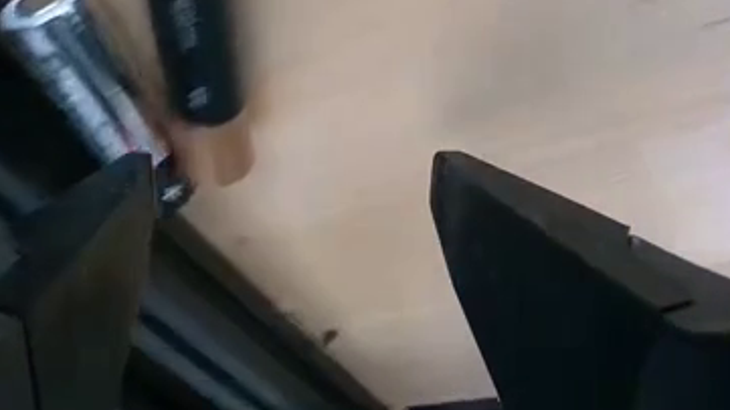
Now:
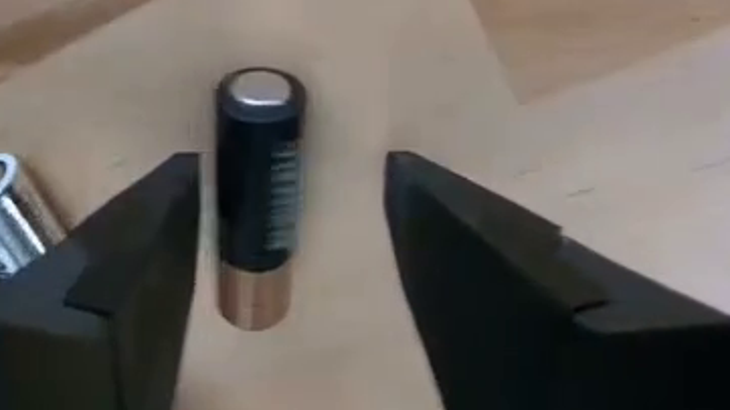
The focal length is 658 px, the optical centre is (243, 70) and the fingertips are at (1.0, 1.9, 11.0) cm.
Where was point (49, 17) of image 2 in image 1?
out of view
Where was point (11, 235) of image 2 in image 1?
[77, 58]
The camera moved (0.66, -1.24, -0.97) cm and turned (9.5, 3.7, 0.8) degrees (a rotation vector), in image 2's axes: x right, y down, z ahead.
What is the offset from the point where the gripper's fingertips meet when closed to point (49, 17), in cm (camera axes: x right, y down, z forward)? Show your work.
In image 1: out of view, so can't triangulate
Depth by eye ≈ 10.0 cm
Right of the camera = (x - centre x) · depth / focal length = (49 - 243) · 10.0 / 658 = -2.9 cm
Down from the camera = (y - centre y) · depth / focal length = (17 - 70) · 10.0 / 658 = -0.8 cm
Offset = (right, down, depth) - fingertips = (-2.9, -0.8, 10.0) - (1.0, 1.9, 11.0) = (-3.9, -2.7, -1.0) cm
Is that point where the fingertips would close? no
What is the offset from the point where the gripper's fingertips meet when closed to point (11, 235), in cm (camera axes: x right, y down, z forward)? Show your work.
In image 1: (77, 58)
Lens distortion: small
Without the rotation = (77, 58) rotated by (-9.5, -3.7, -0.8) degrees = (29, 171)
Parallax in y = 171 - 235 = -64 px
Pixels from centre = 171 - 70 = 101 px
Depth = (focal length · move down - pixels from centre · move ahead) / parallax = (658 · (-1.24) - 101 · (-0.97)) / (-64) = (-815.92 - (-97.97)) / (-64) = -717.95 / (-64) = 11.2 cm
Right of the camera = (x - centre x) · depth / focal length = (11 - 243) · 11.2 / 658 = -3.9 cm
Down from the camera = (y - centre y) · depth / focal length = (235 - 70) · 11.2 / 658 = 2.8 cm
Offset = (right, down, depth) - fingertips = (-3.9, 2.8, 11.2) - (1.0, 1.9, 11.0) = (-4.9, 0.9, 0.2) cm
Is that point where the fingertips would close? maybe
